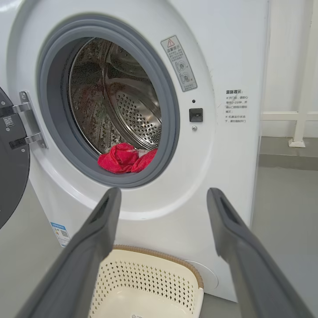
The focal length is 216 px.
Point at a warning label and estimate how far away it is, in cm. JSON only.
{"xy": [178, 62], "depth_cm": 32.1}
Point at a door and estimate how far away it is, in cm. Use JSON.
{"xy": [7, 189], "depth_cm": 47.4}
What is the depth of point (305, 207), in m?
0.738
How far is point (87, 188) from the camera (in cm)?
54.2
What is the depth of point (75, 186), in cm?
55.3
